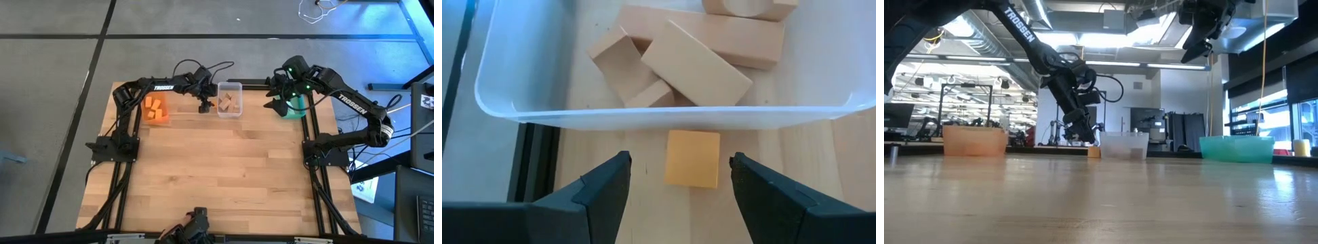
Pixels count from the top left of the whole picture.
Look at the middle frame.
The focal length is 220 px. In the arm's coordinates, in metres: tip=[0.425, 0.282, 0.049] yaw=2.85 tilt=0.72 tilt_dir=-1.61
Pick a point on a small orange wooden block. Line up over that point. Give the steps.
Small orange wooden block: at (693, 158)
Spot straight below the gripper: (684, 167)
Gap right in the picture ≈ 0.005 m
Gap up in the picture ≈ 0.005 m
Picture right, in the arm's axes = (cos(yaw), sin(yaw)) = (cos(2.85), sin(2.85)) = (-0.958, 0.287)
Picture up, in the arm's axes = (-sin(yaw), cos(yaw)) = (-0.287, -0.958)
Move = gap right · picture right + gap up · picture up = 0.005 · (-0.958, 0.287) + 0.005 · (-0.287, -0.958) = (-0.006, -0.003) m
New position = tip + move = (0.425, 0.282) + (-0.006, -0.003) = (0.419, 0.279) m
Length of the move = √((-0.006)² + (-0.003)²) = 0.007 m
Lined up before moving (within 0.02 m)? 0.007 < 0.02, so yes
